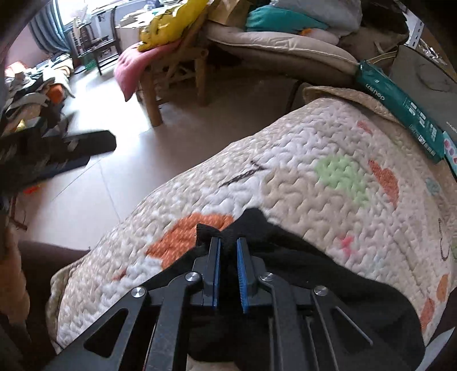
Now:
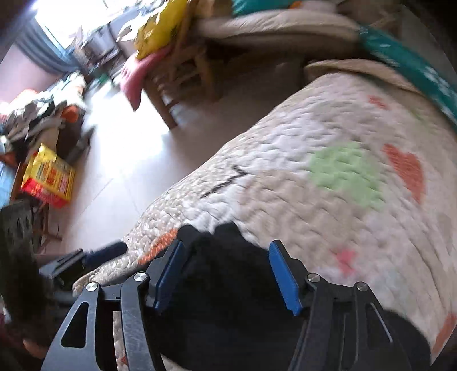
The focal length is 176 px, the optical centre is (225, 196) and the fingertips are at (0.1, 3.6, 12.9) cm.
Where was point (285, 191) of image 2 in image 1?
[299, 185]
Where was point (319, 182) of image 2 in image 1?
[323, 182]
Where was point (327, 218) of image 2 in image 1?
[331, 210]
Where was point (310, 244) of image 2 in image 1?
[321, 228]
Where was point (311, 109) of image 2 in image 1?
[313, 125]
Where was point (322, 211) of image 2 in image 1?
[328, 205]
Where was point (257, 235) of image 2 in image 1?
[281, 220]
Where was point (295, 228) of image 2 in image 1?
[310, 215]
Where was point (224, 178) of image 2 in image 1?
[242, 171]
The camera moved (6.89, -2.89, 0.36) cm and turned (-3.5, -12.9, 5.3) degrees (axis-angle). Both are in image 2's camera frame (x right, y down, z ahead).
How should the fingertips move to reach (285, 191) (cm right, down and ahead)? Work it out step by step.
In image 1: (299, 185)
Lens distortion: small
Corrected for the turn = (299, 185) rotated by (3.5, 12.9, -5.3) degrees = (350, 162)
Parallax in x = 350 − 285 = 65 px
Pixels from centre = 350 − 225 = 125 px
Depth = (focal length × move right − pixels from centre × move ahead) / parallax = (176 × 6.89 − 125 × 0.36) / 65 = (1212.64 − 45) / 65 = 1167.64 / 65 = 18.0 cm
Right of the camera ≈ 6.4 cm
Down from the camera ≈ -0.6 cm
Offset = (right, down, depth) − fingertips = (6.4, -0.6, 18.0) − (0.1, 3.6, 12.9) = (6.3, -4.2, 5.1) cm
If I closed now, would that point be between the fingertips? no
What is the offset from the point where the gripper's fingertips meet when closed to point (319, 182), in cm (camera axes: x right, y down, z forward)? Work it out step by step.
In image 1: (323, 182)
Lens distortion: too large to triangulate
Depth by eye ≈ 16.3 cm
Right of the camera ≈ 9.7 cm
Down from the camera ≈ -1.4 cm
Offset = (right, down, depth) − fingertips = (9.7, -1.4, 16.3) − (0.1, 3.6, 12.9) = (9.6, -5.0, 3.4) cm
If I closed now, would that point be between the fingertips? no
